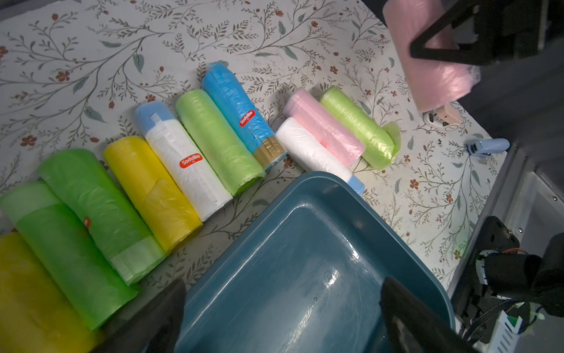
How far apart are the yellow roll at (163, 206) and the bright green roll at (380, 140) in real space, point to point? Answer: The distance from the yellow roll at (163, 206) to the bright green roll at (380, 140) is 30.5 centimeters.
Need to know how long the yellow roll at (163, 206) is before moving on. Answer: Measured along its longest side, the yellow roll at (163, 206) is about 12.7 centimeters.
